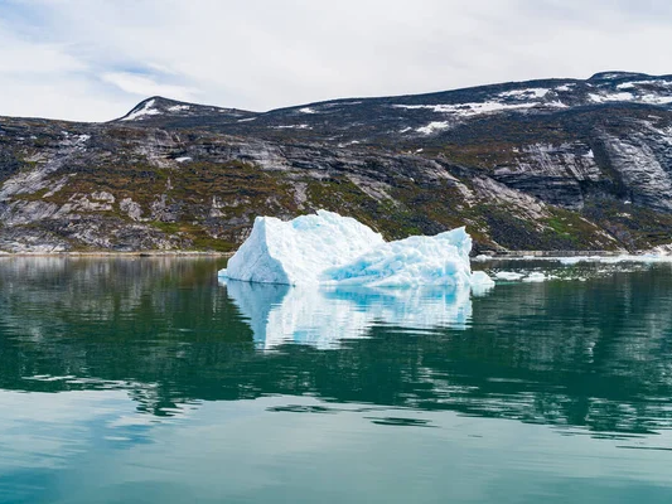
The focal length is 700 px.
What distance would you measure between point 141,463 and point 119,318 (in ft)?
91.0

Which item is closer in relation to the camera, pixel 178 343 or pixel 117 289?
pixel 178 343

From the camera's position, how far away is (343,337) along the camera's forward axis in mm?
34765

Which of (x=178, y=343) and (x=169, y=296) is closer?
(x=178, y=343)

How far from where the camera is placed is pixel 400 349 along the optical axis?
3093cm

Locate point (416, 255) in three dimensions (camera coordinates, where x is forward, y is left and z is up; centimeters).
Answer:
(7069, -816, -32)

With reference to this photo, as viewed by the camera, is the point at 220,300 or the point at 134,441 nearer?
the point at 134,441

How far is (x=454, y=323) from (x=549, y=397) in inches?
739

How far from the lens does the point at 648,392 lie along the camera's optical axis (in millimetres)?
23063

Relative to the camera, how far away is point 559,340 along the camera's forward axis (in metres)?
34.3

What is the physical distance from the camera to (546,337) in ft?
117

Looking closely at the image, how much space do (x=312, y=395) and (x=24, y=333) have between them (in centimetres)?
1957

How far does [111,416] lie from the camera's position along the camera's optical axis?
19.4 meters

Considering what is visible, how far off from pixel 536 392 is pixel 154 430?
40.2ft

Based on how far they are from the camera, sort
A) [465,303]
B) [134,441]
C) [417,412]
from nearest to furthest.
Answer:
[134,441] → [417,412] → [465,303]

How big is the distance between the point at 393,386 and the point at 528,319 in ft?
72.2

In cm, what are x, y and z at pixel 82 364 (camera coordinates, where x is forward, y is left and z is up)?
(2689, 986, -439)

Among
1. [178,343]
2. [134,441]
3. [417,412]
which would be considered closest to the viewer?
[134,441]

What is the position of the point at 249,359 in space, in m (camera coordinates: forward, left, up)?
(28.24, 3.54, -4.39)

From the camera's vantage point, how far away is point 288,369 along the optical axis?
2616 cm

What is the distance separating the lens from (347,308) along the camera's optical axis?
4931 cm

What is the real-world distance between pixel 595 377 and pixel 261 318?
74.3 feet

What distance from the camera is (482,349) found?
31284 millimetres
